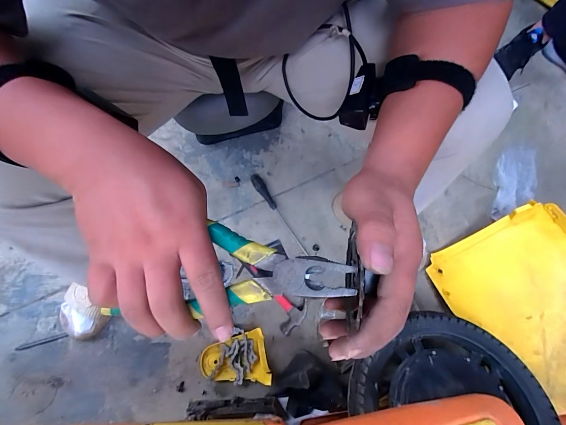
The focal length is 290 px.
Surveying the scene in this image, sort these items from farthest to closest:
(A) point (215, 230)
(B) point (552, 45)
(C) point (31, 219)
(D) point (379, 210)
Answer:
1. (B) point (552, 45)
2. (C) point (31, 219)
3. (A) point (215, 230)
4. (D) point (379, 210)

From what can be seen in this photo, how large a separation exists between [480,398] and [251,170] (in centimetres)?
69.9

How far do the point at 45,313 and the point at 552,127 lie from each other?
5.108 ft

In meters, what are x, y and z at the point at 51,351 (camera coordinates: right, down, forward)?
(-0.543, 0.324, 0.677)

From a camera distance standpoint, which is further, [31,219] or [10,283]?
[10,283]

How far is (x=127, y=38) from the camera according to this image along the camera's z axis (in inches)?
14.77

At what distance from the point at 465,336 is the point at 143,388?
72.4cm

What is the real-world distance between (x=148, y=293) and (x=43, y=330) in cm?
71.8

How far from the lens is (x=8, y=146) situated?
0.685ft

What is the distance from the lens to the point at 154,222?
20.0 centimetres

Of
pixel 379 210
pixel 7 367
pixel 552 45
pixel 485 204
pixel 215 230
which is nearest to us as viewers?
pixel 379 210

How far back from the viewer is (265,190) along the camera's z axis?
0.811 meters

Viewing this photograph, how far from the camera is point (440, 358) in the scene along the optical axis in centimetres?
59.3

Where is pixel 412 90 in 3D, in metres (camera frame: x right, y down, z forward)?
(0.118, -0.111, 0.269)

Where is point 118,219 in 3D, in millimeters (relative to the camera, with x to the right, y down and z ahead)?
(-115, 5, 203)

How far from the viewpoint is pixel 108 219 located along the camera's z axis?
0.670ft

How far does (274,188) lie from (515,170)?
2.369ft

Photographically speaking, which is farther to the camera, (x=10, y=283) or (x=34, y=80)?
(x=10, y=283)

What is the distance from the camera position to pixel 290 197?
834 mm

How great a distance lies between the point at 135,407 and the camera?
24.97 inches

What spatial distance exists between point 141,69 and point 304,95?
9.16 inches

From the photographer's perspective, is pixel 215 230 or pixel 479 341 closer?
pixel 215 230

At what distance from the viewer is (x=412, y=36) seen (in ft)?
0.958
